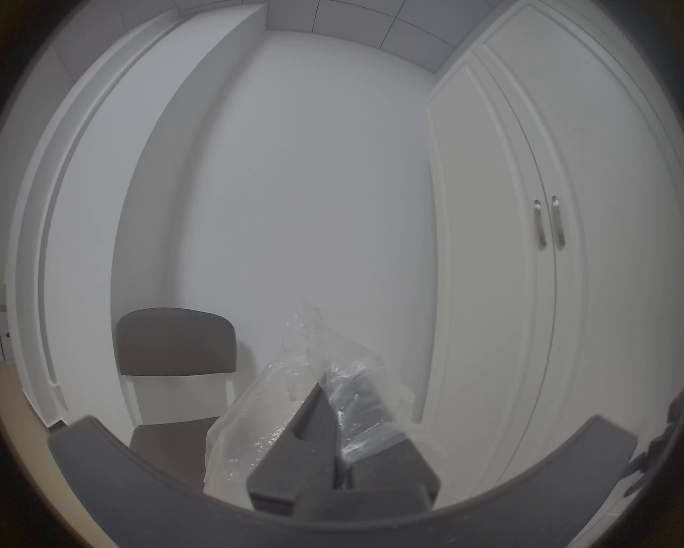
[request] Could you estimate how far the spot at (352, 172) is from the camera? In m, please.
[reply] It's roughly 0.81 m from the lens.
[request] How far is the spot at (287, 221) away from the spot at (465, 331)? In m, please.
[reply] Around 0.75 m.
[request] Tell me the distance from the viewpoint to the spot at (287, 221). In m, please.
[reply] Roughly 0.71 m.
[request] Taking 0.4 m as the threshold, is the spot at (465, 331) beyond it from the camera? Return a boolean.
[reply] true
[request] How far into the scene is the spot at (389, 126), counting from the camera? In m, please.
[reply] Somewhere near 0.89 m.
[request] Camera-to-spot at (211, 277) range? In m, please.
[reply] It's roughly 0.62 m from the lens.
